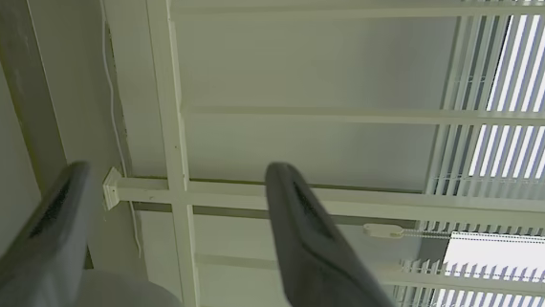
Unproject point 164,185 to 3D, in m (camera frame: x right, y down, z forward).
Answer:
(-0.232, 0.068, 0.994)

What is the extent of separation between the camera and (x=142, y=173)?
121.9 centimetres

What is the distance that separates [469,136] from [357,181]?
286 millimetres

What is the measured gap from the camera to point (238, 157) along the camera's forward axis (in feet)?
3.979

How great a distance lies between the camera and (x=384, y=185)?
123.1 centimetres

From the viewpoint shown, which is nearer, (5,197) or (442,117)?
(5,197)

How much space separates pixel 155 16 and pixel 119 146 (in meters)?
0.397

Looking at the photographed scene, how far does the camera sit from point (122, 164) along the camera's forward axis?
3.569 ft

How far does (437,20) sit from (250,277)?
722mm

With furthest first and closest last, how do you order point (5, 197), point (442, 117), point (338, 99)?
point (338, 99) > point (442, 117) > point (5, 197)

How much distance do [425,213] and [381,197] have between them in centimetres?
8.4

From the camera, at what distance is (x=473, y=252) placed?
3.802ft

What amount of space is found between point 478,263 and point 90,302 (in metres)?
0.889

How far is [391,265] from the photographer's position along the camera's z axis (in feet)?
3.824

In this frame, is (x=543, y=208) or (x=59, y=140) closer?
(x=59, y=140)

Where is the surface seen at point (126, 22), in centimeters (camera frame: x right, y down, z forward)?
(-32.7, -30.1, 101.4)

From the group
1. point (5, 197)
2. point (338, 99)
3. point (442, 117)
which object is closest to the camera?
point (5, 197)

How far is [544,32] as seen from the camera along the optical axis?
916mm

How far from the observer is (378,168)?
3.972ft

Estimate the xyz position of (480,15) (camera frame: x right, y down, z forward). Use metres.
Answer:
(0.348, -0.237, 0.888)

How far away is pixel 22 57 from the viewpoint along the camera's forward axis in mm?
675

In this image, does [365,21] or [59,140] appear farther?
[365,21]

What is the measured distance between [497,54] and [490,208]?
0.288 meters
